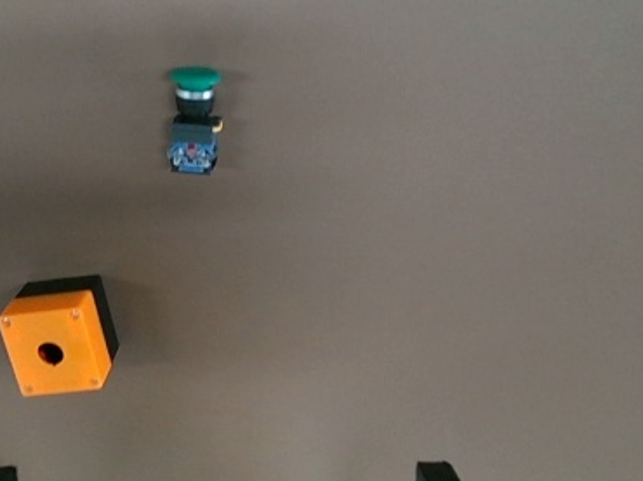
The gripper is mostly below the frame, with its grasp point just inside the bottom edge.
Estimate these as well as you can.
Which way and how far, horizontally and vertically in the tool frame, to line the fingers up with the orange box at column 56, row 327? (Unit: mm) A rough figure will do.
left: 154, down: 64

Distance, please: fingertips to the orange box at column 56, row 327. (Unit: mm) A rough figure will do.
416

